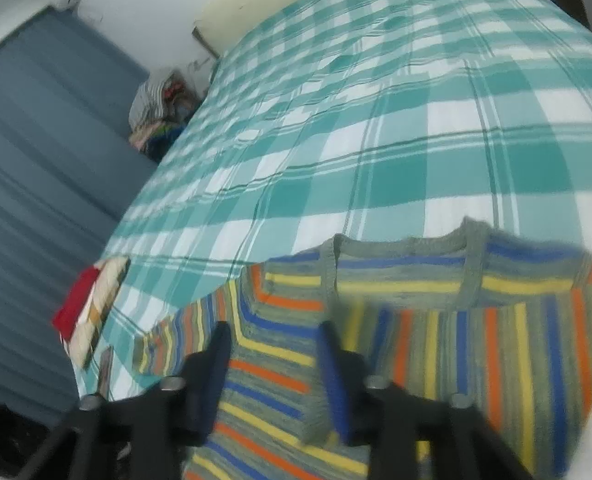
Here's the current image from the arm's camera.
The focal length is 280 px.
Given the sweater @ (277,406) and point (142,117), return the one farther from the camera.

Point (142,117).

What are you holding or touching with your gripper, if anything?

Apparently part of the striped garment

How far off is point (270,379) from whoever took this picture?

Around 26.1 centimeters.

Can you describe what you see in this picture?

A grey long-sleeved top with blue, yellow and orange stripes lies on a bed with a green and white checked cover, with black gripper fingers in front of it and some bundled fabric at the bed's far edge.

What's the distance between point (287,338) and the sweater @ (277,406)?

Around 7.1 centimeters.

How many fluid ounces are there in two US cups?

16 fluid ounces

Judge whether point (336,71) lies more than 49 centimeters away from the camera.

Yes.

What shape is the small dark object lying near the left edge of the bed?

It looks like a thin, narrow rectangle.

